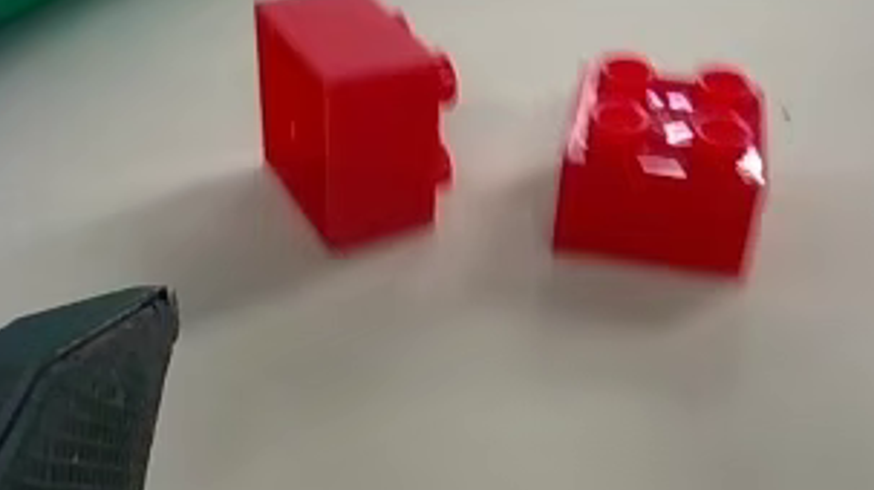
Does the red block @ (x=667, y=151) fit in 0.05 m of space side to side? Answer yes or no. yes
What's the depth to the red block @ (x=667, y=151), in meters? around 0.177 m
